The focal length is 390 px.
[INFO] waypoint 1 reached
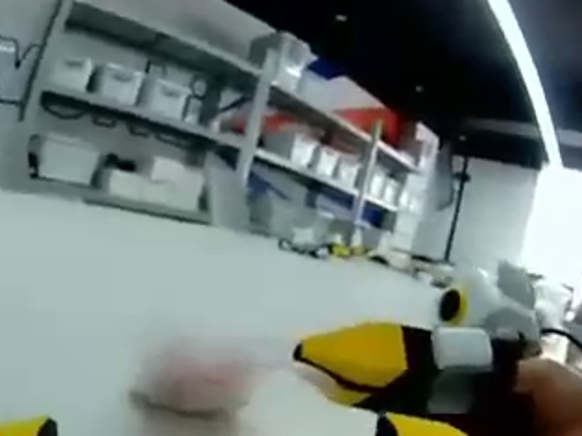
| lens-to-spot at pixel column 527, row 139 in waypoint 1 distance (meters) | 4.78 |
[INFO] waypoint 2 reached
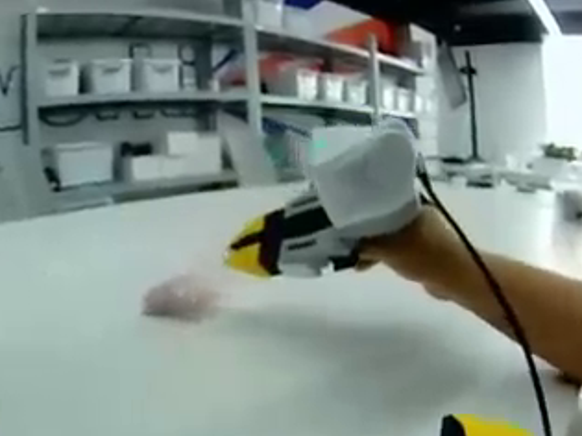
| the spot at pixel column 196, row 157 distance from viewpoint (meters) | 2.69 |
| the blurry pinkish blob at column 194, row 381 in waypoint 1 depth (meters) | 0.20 |
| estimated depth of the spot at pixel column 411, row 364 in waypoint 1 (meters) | 0.16 |
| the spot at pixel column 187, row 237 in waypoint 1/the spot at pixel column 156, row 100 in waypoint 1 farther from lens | spot at pixel column 156, row 100 in waypoint 1 |
